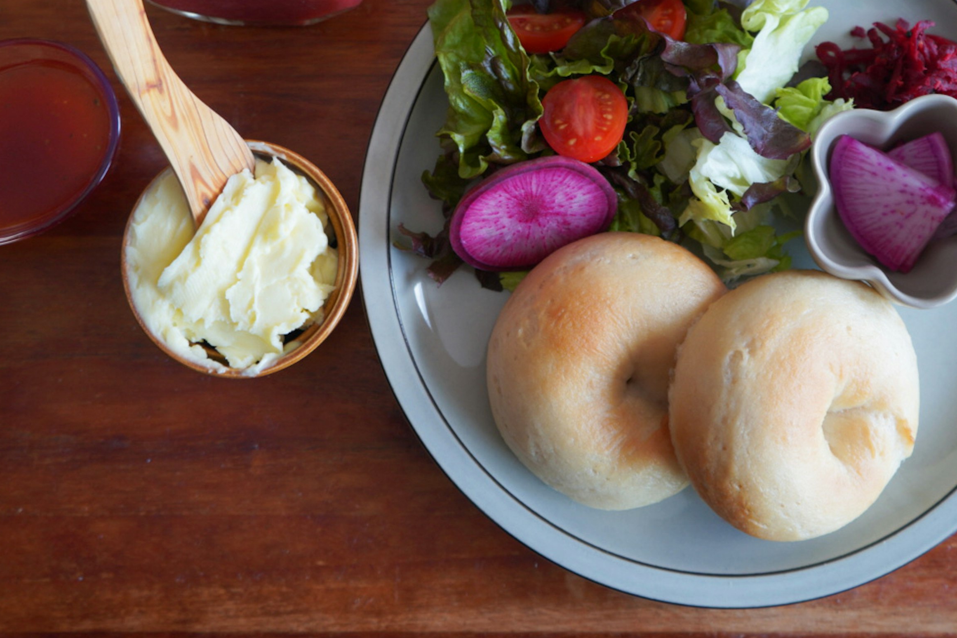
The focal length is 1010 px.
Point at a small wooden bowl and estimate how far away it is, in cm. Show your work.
Pixel: (330, 302)
Edges: (169, 356), (349, 210)
Size in the image = sqrt((349 - 169)**2 + (356 - 210)**2) = 232 px
Physical size ~ 8.1 cm
Depth = focal length * physical size / size in the image = 1010 * 8.1 / 232 = 35.3 cm
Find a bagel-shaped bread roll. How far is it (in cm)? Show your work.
Pixel: (598, 366)
Edges: (576, 498), (624, 232)
Size in the image = sqrt((624 - 576)**2 + (498 - 232)**2) = 270 px
Physical size ~ 8.8 cm
Depth = focal length * physical size / size in the image = 1010 * 8.8 / 270 = 32.9 cm
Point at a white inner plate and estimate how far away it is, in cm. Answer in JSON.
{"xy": [954, 338], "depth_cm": 37.5}
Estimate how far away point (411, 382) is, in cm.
36.3
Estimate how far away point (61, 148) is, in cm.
37.1
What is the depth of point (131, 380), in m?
0.39
